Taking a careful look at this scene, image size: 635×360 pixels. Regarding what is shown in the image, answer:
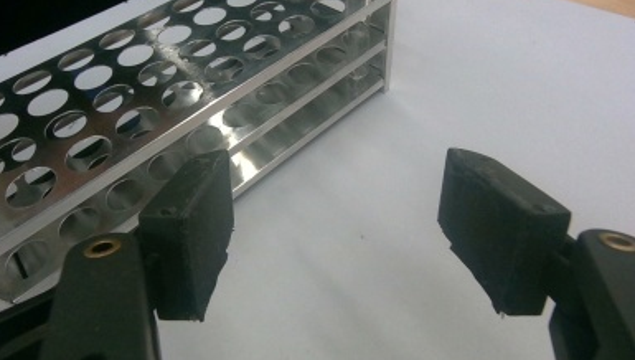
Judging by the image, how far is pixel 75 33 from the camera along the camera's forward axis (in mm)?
342

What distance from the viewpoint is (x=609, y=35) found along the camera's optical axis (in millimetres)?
274

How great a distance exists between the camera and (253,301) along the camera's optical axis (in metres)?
0.177

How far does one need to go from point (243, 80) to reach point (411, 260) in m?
0.121

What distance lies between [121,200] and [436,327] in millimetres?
158

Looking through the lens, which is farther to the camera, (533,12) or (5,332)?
(533,12)

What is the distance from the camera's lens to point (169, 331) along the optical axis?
6.76 inches

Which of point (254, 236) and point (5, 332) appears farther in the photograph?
point (254, 236)

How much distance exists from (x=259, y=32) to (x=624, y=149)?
219 mm

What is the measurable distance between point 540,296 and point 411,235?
0.114 m

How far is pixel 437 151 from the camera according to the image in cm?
22.3

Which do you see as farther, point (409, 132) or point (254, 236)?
point (409, 132)

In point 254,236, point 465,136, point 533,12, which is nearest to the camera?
point 254,236

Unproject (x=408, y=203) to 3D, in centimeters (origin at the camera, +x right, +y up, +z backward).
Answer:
(5.1, -1.3, -20.3)

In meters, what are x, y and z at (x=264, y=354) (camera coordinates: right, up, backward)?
(-0.024, -0.079, -0.163)

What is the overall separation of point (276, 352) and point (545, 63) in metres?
0.265

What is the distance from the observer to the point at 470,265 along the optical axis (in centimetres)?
9.0

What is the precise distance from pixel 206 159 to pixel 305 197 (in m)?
0.119

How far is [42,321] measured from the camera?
64 mm

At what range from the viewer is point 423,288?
0.175 meters

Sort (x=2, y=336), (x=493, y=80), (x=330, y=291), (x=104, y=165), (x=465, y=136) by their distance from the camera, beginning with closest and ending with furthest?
1. (x=2, y=336)
2. (x=104, y=165)
3. (x=330, y=291)
4. (x=465, y=136)
5. (x=493, y=80)

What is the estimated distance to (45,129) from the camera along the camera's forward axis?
0.155 meters

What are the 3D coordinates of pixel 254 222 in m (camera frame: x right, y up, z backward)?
(-0.036, -0.024, -0.204)
